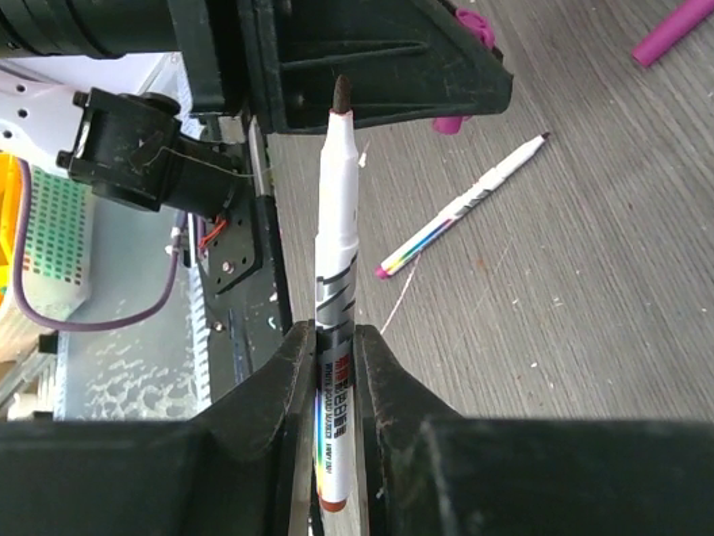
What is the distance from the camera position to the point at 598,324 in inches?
9.88

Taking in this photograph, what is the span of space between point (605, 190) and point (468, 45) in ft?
0.424

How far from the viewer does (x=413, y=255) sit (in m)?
0.334

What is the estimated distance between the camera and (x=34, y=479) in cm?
3.1

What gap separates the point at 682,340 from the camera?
226 mm

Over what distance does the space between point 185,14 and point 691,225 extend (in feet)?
0.715

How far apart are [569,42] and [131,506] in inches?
12.73

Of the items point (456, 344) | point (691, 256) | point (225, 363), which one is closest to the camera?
point (691, 256)

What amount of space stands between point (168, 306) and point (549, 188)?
1.349 ft

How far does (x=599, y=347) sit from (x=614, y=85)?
0.132 meters

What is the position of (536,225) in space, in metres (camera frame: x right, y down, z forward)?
(0.095, -0.023, 0.284)

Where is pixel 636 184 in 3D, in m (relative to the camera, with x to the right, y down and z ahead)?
(0.131, -0.039, 0.252)

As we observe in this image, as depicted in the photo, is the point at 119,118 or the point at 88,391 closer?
the point at 119,118

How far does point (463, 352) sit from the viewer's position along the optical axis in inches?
11.75

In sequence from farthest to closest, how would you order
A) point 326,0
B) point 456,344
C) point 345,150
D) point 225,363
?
1. point 225,363
2. point 456,344
3. point 326,0
4. point 345,150

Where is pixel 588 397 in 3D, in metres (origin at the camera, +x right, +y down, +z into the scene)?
(0.107, 0.060, 0.247)

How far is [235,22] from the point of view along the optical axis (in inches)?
6.29

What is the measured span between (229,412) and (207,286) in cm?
43.4

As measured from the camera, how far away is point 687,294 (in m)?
0.228

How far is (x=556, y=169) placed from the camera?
28.2cm

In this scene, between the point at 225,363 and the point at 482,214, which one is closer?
the point at 482,214

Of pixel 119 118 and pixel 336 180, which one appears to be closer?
pixel 336 180

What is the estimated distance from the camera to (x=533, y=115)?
0.983 feet
